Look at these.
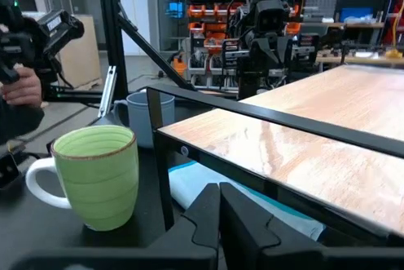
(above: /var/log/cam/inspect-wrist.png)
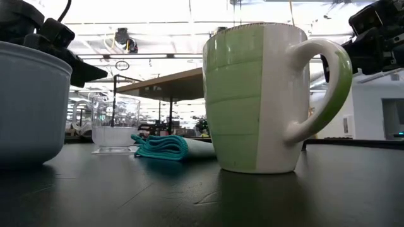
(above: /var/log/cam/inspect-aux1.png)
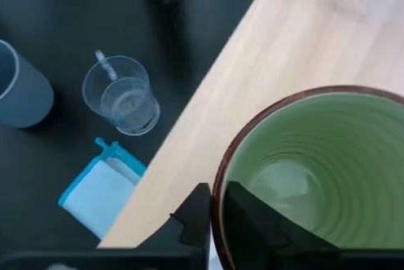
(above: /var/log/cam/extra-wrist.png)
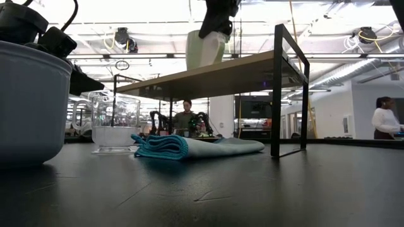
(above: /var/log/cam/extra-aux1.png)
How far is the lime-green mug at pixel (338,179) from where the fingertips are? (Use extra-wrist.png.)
approximately 75 millimeters
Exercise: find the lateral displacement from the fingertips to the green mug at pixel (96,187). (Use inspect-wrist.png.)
left by 109 millimeters
